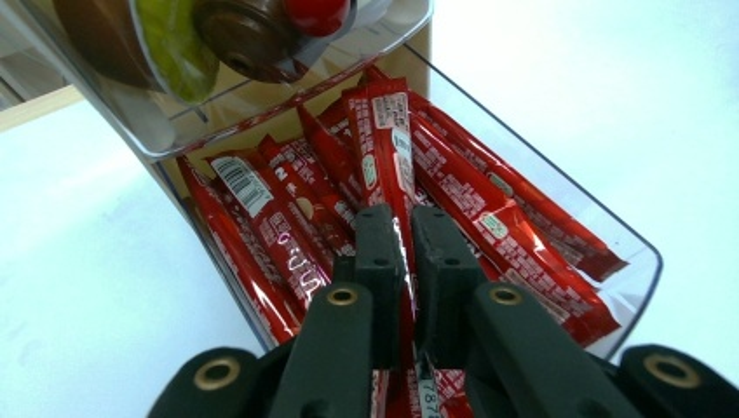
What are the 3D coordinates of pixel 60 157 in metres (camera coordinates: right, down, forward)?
(-0.247, -0.041, 0.300)

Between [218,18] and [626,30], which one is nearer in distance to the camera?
[218,18]

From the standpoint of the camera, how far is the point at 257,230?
0.150 m

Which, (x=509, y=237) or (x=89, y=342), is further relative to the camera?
(x=89, y=342)

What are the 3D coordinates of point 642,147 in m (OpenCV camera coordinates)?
(0.170, -0.039, 0.234)

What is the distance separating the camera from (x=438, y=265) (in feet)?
0.249

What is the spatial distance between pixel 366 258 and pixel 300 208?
8.1 centimetres

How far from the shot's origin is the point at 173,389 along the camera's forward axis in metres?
0.053

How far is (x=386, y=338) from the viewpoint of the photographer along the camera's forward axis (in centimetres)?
7.9

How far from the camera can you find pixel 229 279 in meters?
0.137

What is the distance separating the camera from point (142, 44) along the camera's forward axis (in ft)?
0.320

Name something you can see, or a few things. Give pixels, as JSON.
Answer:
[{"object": "clear tray", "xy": [637, 262]}]

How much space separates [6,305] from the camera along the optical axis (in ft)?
0.718

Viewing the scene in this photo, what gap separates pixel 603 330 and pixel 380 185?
0.275 ft

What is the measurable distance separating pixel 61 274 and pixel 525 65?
35.3 centimetres

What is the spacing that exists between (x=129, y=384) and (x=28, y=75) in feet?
5.891

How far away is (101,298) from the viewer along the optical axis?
0.699 feet

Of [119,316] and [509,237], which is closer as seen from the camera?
[509,237]
